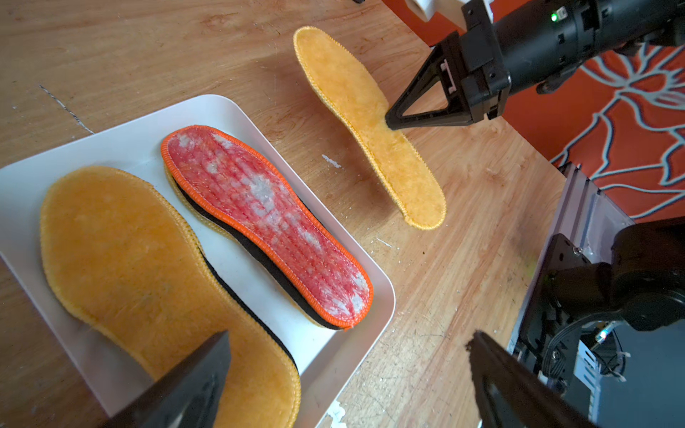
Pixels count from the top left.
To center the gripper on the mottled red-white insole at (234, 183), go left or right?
left

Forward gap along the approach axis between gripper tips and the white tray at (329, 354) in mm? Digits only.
73

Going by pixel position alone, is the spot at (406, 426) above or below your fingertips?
below

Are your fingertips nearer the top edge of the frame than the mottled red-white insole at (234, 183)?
no

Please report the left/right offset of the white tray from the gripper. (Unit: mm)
left 15

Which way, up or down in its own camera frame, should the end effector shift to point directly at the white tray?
down

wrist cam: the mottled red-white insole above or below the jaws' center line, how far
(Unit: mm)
up 6

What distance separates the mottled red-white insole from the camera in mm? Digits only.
223

